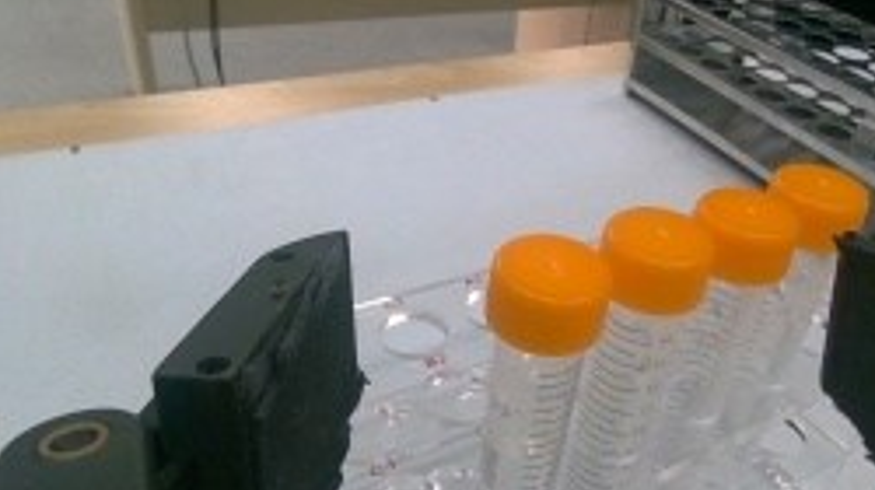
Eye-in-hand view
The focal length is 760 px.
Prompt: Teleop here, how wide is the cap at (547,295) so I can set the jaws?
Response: roughly 20 millimeters

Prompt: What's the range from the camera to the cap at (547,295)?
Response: roughly 122 millimeters

